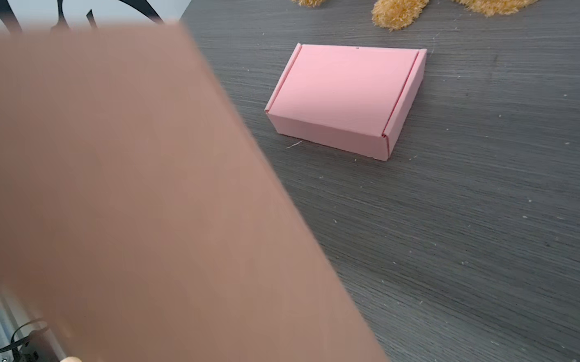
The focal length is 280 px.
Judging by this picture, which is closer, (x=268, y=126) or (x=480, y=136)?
(x=480, y=136)

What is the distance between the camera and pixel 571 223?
22.6 centimetres

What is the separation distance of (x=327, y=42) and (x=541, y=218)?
319 millimetres

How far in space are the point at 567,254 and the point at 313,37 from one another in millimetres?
373

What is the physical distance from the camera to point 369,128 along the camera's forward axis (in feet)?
0.92

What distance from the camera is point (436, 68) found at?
327 millimetres

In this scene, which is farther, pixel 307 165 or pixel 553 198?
pixel 307 165

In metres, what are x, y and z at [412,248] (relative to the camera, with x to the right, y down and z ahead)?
(0.112, 0.059, 0.259)

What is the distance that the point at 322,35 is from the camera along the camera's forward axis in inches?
16.64

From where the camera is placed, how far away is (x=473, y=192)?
0.26 metres

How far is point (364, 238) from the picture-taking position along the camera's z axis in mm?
279

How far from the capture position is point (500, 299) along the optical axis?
22.2 centimetres

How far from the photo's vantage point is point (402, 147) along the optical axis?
11.91 inches

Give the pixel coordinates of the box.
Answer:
[112, 220]

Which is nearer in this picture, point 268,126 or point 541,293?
point 541,293

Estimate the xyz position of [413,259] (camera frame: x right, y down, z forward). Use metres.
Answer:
(0.112, 0.067, 0.255)

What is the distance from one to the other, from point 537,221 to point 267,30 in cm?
44.0

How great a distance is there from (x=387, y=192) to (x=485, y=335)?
5.23 inches
